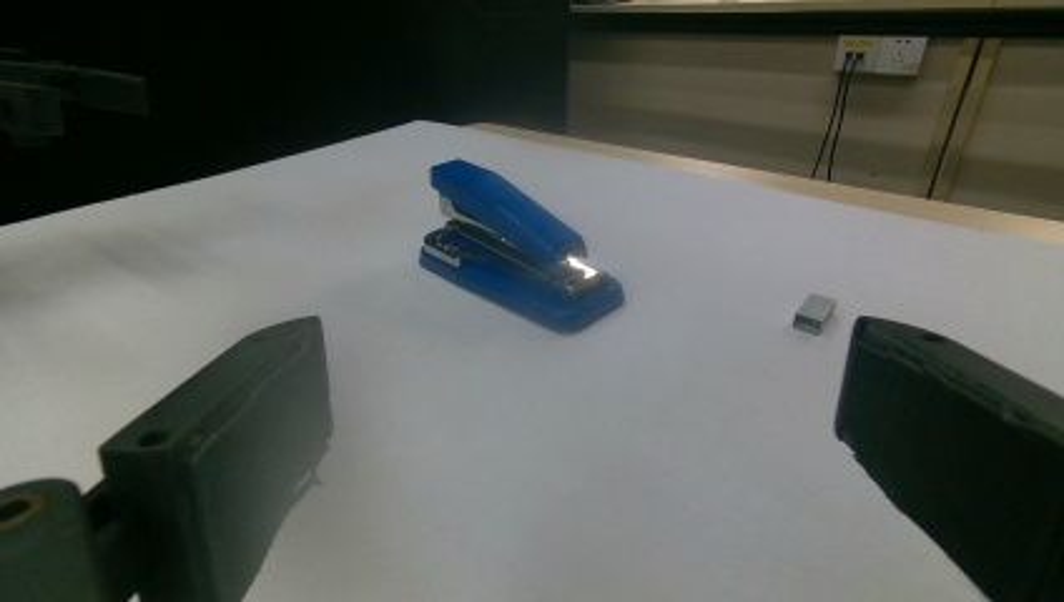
Quick one: depth of the blue stapler near <503, 249> in millimetres? Return JSON.
=> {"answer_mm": 305}
open gripper how much for the blue stapler near <503, 249> in millimetres? Return JSON.
=> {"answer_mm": 57}
